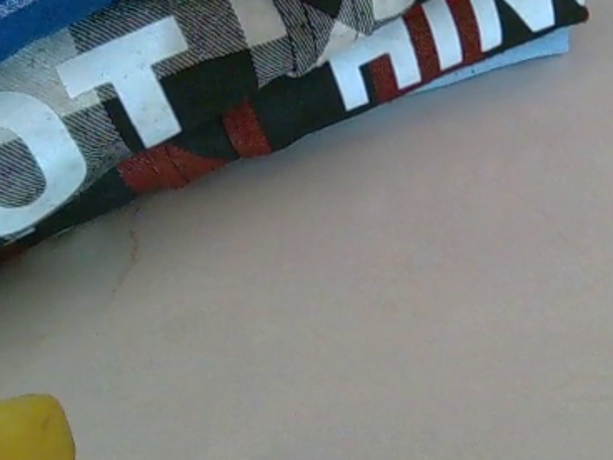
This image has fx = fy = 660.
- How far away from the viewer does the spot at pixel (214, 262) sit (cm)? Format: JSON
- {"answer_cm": 20.6}
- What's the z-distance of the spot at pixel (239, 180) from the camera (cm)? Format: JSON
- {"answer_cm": 22.5}
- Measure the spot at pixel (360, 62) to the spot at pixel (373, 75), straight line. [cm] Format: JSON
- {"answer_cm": 0.7}
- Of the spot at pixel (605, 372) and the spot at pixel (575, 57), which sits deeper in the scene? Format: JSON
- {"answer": "spot at pixel (575, 57)"}
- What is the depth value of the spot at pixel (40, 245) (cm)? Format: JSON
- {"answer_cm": 22.6}
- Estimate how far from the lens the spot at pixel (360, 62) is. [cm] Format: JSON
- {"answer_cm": 19.4}
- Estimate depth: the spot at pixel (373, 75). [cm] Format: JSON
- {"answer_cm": 19.9}
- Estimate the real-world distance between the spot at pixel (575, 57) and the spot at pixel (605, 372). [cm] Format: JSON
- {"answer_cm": 12.5}
